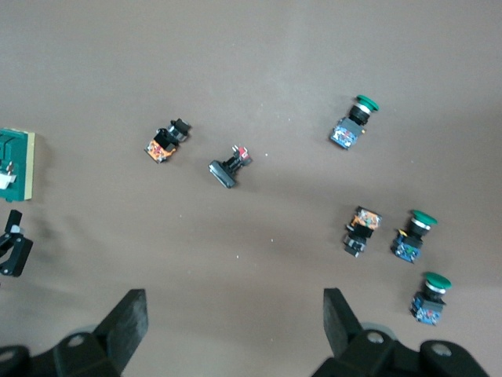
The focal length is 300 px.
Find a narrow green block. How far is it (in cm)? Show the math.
Location: (16, 143)
Opposite edges: (17, 130), (17, 200)
Apparent span = 200 - 130 = 70 px
True span ≈ 12.0 cm
Depth = focal length * true span / apparent span = 300 * 12.0 / 70 = 51.4 cm
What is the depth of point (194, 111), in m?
0.494
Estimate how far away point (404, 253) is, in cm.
47.5
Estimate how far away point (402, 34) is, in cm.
44.5
